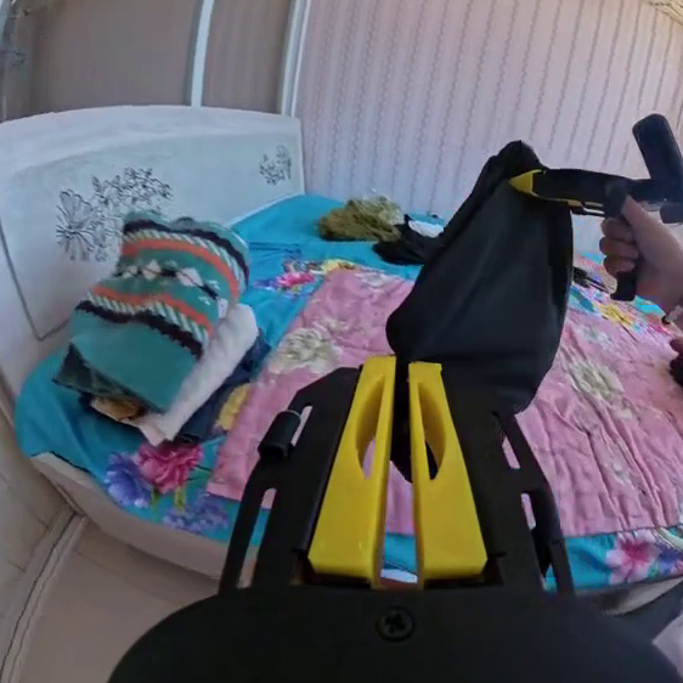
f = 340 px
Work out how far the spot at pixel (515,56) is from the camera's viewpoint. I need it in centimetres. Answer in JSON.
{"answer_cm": 160.0}

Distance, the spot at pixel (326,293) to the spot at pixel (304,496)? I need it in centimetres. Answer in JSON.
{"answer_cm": 107.1}

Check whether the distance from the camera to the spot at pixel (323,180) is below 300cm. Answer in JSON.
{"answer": true}

